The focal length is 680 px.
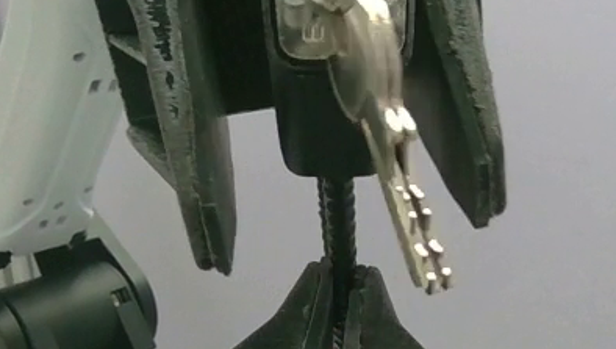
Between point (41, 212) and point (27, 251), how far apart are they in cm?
2.9

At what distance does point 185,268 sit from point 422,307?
0.228 m

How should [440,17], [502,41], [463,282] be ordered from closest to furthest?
[440,17]
[502,41]
[463,282]

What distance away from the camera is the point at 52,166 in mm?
348

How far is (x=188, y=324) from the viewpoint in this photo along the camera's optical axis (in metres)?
0.661

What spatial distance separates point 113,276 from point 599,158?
41.1cm

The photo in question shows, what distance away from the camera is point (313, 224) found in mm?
625

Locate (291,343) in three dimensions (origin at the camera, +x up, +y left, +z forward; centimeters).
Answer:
(-2.4, 0.2, 9.7)

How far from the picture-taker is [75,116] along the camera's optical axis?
12.99 inches

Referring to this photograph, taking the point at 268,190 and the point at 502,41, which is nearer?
the point at 502,41

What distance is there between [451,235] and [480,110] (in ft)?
1.699

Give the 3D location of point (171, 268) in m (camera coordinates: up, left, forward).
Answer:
(-0.090, 0.128, 0.658)

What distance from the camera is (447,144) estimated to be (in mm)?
109

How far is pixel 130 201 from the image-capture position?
65.7 centimetres

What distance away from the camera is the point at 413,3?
0.368 ft

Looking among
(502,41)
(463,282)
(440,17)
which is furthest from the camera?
(463,282)

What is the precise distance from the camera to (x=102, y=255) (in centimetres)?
39.9

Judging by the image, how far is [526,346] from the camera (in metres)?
0.605

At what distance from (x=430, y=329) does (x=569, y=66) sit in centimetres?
26.6

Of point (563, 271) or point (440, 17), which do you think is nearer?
point (440, 17)

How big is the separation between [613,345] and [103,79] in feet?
1.644

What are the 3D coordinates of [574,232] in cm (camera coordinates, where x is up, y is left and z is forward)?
(-5.2, -23.8, 58.4)
